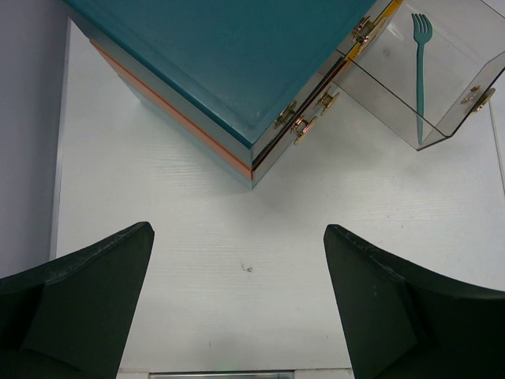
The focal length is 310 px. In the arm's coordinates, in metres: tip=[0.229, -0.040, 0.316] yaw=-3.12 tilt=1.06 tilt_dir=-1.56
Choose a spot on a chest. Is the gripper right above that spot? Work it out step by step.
Chest: at (230, 47)
Spot straight below the gripper: (243, 243)
Offset right in the picture ≈ -0.010 m
Offset up in the picture ≈ 0.145 m
Picture right, in the arm's axes = (cos(yaw), sin(yaw)) = (cos(-3.12), sin(-3.12)) = (-1.000, -0.022)
Picture up, in the arm's axes = (-sin(yaw), cos(yaw)) = (0.022, -1.000)
Move = offset right × picture right + offset up × picture up = -0.010 × (-1.000, -0.022) + 0.145 × (0.022, -1.000) = (0.013, -0.145) m
Target = tip + move = (0.229, -0.040) + (0.013, -0.145) = (0.242, -0.185) m
Length of the move = √(0.013² + (-0.145)²) = 0.146 m
Lined up (within 0.02 m)? 0.146 ≥ 0.02, so no
